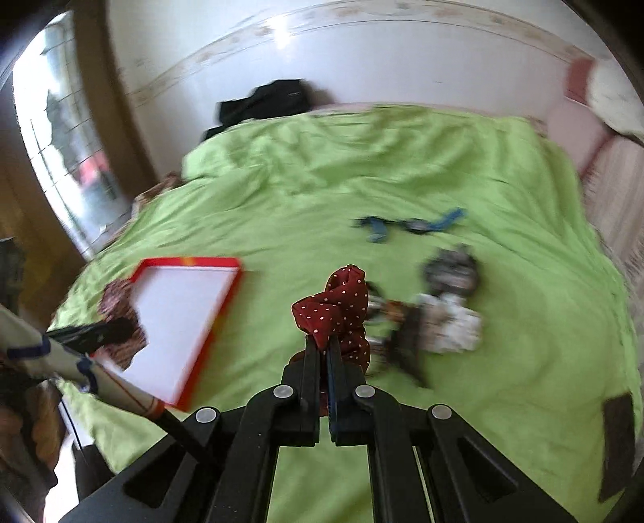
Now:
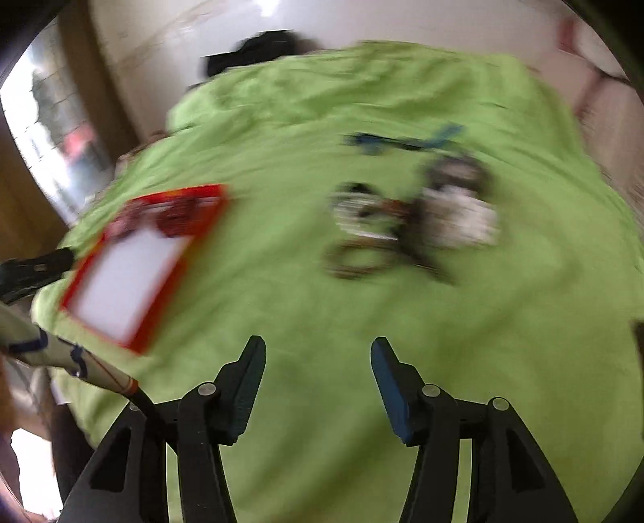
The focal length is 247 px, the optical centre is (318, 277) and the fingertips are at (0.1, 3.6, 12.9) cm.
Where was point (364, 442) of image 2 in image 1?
[355, 503]
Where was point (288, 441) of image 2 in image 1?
[299, 499]
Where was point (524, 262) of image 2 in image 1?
[502, 364]
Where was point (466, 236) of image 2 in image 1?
[451, 345]
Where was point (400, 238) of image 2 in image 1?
[394, 343]
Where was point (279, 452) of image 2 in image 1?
[291, 506]
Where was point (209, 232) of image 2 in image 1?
[228, 313]
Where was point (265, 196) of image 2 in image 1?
[279, 282]
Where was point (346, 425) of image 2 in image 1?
[343, 491]
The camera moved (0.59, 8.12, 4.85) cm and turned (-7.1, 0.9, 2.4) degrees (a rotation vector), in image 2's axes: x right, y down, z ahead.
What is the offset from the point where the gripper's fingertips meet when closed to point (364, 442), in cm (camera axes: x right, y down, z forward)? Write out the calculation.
Same point in image 1: (355, 503)
Lens distortion: too large to triangulate
Depth by eye ≈ 13.6 cm
Right of the camera ≈ 3.1 cm
Down from the camera ≈ 11.0 cm
Offset = (right, down, depth) - fingertips = (3.1, 11.0, 13.6) - (0.1, 3.6, 12.9) = (3.0, 7.4, 0.7) cm
Between the fingers? no
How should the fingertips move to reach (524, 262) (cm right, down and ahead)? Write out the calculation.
Same point in image 1: (502, 364)
Lens distortion: too large to triangulate
Depth by eye ≈ 19.6 cm
Right of the camera ≈ 22.1 cm
Down from the camera ≈ -1.6 cm
Offset = (right, down, depth) - fingertips = (22.1, -1.6, 19.6) - (0.1, 3.6, 12.9) = (22.0, -5.2, 6.7) cm
Between the fingers? no
